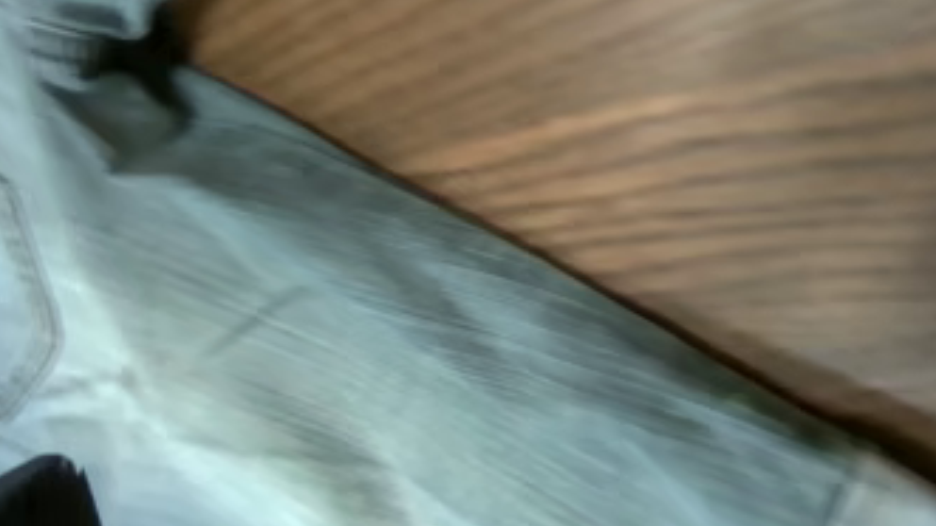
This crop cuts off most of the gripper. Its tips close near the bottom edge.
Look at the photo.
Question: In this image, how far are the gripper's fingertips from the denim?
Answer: approximately 0.214 meters

